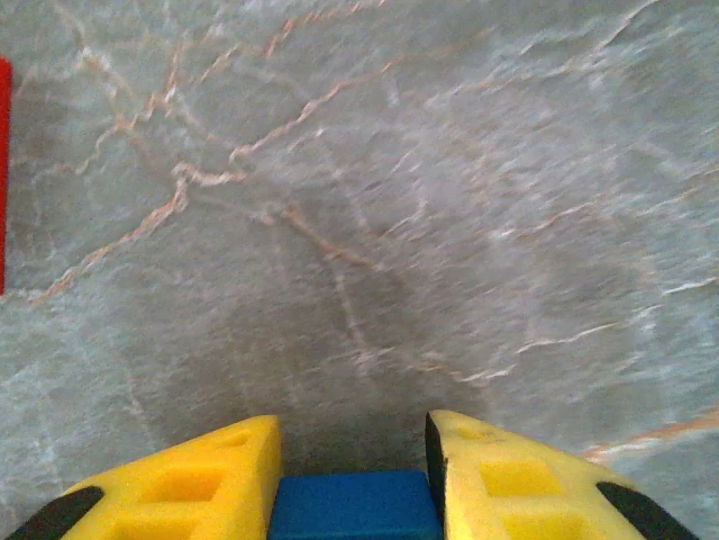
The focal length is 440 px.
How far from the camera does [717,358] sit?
0.324ft

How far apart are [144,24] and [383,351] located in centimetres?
8.2

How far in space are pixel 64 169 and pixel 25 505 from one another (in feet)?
0.244

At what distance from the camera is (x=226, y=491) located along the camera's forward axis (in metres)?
0.063

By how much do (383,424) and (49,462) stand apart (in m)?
0.074

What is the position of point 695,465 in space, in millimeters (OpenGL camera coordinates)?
(79, -45, -102)

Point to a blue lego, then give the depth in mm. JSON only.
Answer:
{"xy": [354, 509], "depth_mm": 80}

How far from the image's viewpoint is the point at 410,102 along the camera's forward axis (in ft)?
0.295

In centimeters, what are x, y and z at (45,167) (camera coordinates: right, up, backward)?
(-6.3, 2.1, -8.9)

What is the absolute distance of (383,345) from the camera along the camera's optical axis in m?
0.096

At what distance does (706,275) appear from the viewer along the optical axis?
9.7 cm

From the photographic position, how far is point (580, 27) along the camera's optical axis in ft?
0.293

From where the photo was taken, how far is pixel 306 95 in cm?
8.9

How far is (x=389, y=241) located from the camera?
9.3 cm
